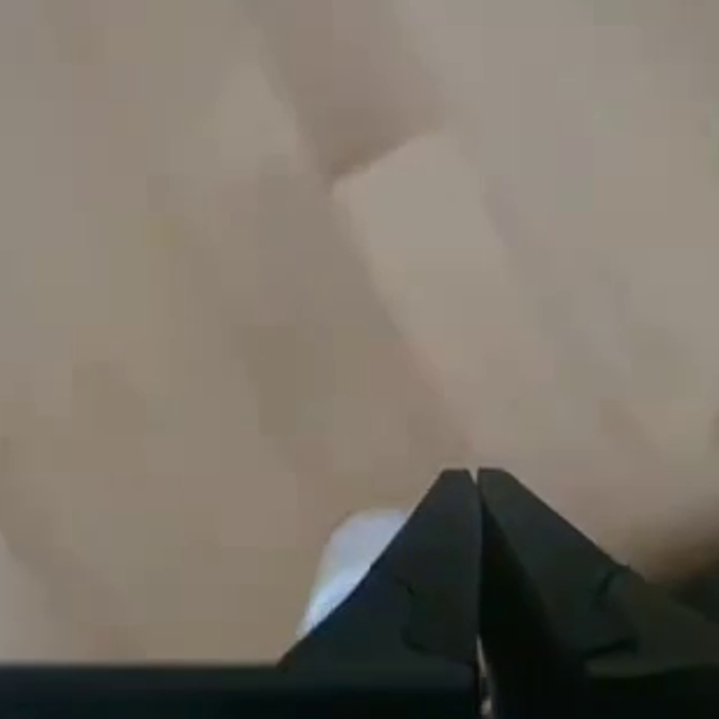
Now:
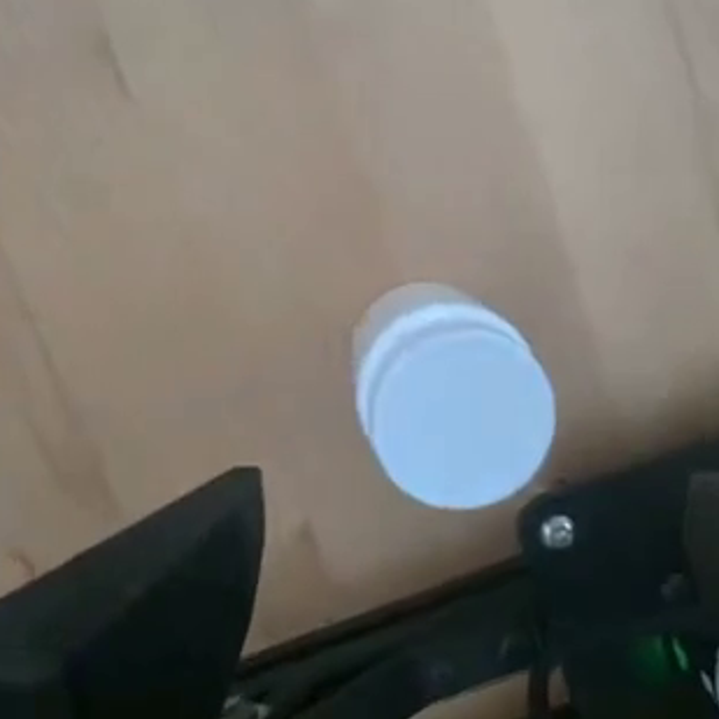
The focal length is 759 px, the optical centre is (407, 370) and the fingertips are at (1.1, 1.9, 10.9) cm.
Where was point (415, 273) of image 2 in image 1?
[356, 506]
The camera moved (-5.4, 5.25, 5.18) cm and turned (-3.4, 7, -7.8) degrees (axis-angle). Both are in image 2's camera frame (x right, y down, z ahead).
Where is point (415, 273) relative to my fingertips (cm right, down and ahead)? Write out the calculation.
Match in image 1: (356, 506)
Lens distortion: small
Without the rotation = (356, 506) rotated by (3.4, -7, 7.8) degrees = (247, 447)
Disparity in y = 447 - 273 = 174 px
Pixels from centre = 447 - 370 = 77 px
Depth = (focal length * move down - pixels from centre * move ahead) / disparity = (759 * 5.25 - 77 * 5.18) / 174 = (3984.75 - 398.86) / 174 = 3585.89 / 174 = 20.6 cm
Right of the camera = (x - centre x) * depth / focal length = (415 - 407) * 20.6 / 759 = 0.2 cm
Down from the camera = (y - centre y) * depth / focal length = (273 - 370) * 20.6 / 759 = -2.6 cm
Offset = (right, down, depth) - fingertips = (0.2, -2.6, 20.6) - (1.1, 1.9, 10.9) = (-0.9, -4.5, 9.7) cm
Between the fingers? no
